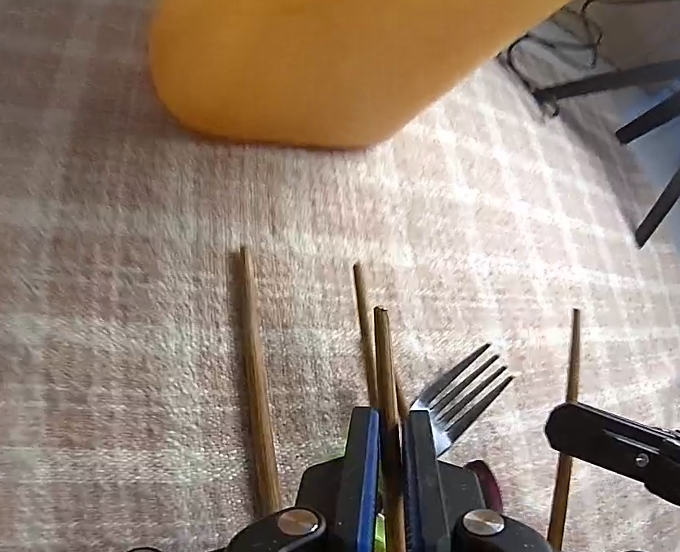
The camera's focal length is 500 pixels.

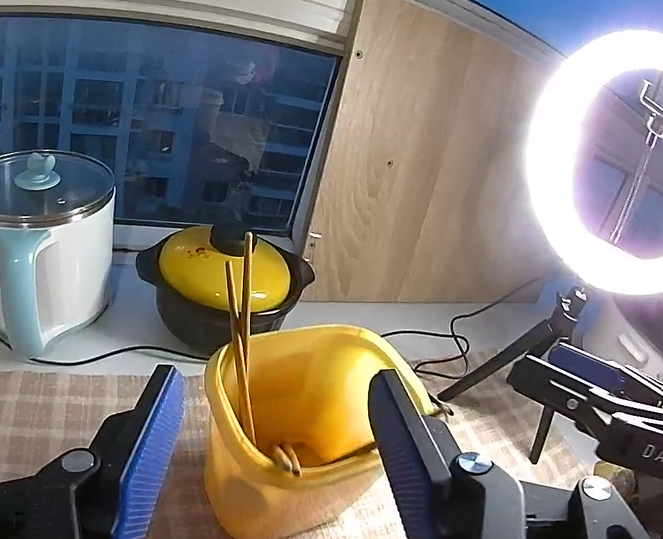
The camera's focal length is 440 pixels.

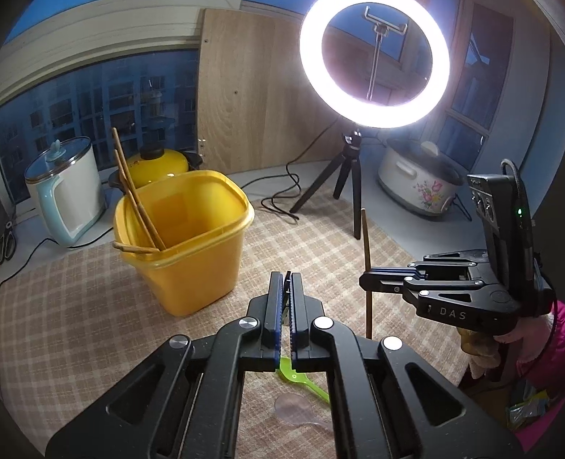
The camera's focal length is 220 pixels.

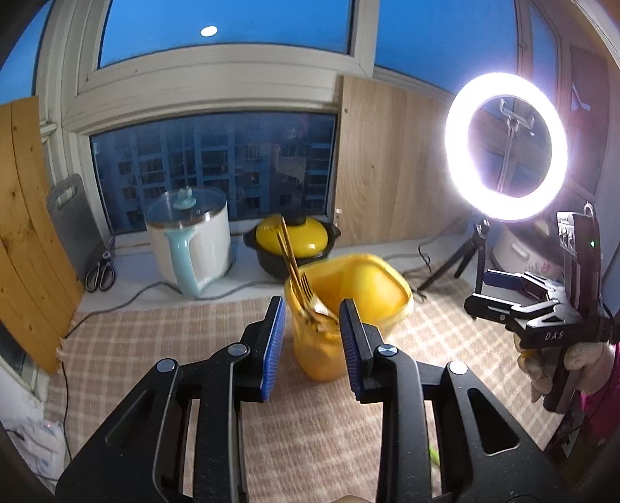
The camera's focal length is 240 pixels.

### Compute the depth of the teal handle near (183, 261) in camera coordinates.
0.336 metres.

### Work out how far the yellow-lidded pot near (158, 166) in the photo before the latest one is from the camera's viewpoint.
0.345 metres.

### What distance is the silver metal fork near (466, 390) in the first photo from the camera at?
0.202 metres.

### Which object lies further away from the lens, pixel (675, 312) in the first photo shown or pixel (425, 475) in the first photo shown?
Pixel (675, 312) in the first photo shown.

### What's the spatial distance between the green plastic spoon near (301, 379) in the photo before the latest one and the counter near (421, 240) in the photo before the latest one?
0.441 metres.

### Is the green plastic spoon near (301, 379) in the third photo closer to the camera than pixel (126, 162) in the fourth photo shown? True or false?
True.

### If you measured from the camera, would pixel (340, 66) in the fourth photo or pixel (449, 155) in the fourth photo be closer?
Pixel (449, 155) in the fourth photo.

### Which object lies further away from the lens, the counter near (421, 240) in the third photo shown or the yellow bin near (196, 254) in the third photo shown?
The counter.

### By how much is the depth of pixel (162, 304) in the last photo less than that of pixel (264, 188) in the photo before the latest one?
0.138 metres.

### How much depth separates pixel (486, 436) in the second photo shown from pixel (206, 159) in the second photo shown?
0.087 metres.

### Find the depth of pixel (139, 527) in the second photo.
0.070 metres.

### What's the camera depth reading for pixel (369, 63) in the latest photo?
0.422 metres.

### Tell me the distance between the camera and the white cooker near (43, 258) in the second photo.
0.320 metres.

